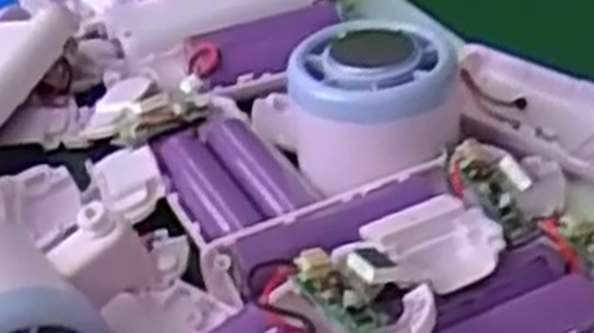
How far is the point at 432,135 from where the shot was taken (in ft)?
1.18

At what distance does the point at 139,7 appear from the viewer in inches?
19.51

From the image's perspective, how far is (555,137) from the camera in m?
0.40

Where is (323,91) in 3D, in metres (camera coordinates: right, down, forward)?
(0.008, -0.024, 0.361)

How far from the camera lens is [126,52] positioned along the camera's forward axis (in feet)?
1.56

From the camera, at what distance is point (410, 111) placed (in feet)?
1.18

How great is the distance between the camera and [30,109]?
1.456 feet

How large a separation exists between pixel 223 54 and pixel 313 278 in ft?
0.55

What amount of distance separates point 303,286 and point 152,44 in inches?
7.46

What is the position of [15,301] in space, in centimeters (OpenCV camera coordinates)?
(-6.9, 3.3, 29.0)

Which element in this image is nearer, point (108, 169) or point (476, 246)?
point (476, 246)

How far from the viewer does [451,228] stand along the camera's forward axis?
0.34 meters

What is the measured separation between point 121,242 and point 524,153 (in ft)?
0.51

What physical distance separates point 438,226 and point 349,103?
5.1cm

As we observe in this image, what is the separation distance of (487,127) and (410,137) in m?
0.05

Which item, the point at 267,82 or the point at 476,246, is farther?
the point at 267,82

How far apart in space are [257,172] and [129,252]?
96mm

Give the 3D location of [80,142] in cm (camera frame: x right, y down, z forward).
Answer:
(-8.1, -0.9, 43.6)

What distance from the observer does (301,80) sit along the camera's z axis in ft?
1.21

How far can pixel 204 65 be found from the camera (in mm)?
448
